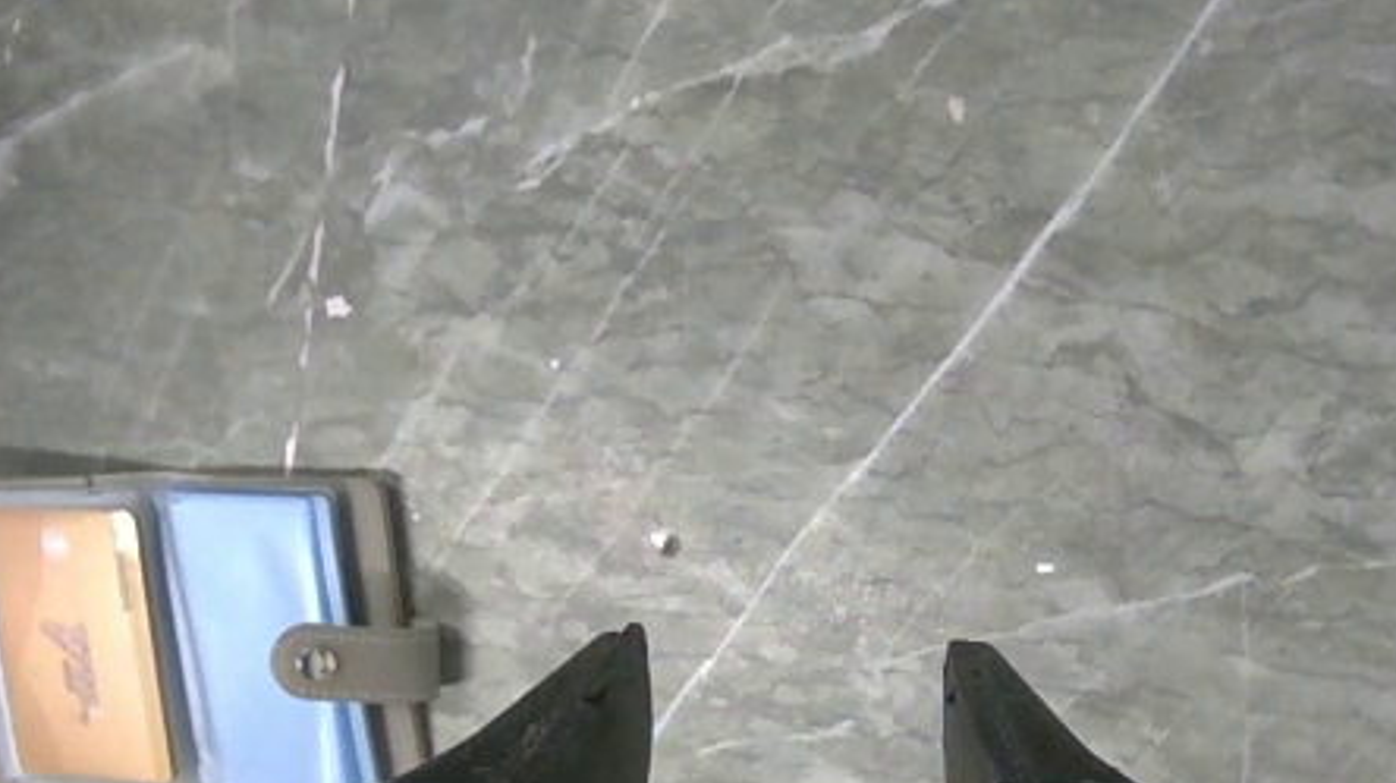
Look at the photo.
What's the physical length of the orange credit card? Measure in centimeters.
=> 8.4 cm
